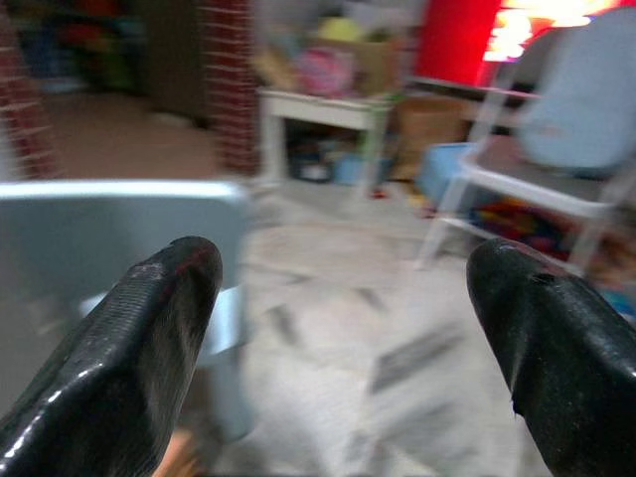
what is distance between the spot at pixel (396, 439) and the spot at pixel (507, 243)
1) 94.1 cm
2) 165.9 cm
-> 1)
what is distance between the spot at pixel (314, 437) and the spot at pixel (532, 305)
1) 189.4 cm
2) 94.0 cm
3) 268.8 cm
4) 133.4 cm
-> 2)
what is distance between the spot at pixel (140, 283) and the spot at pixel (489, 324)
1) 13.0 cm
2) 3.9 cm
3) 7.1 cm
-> 3)
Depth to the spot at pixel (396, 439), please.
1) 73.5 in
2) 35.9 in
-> 2)
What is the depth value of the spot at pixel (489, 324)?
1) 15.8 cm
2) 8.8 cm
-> 2)
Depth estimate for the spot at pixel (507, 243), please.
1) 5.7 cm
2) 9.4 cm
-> 2)
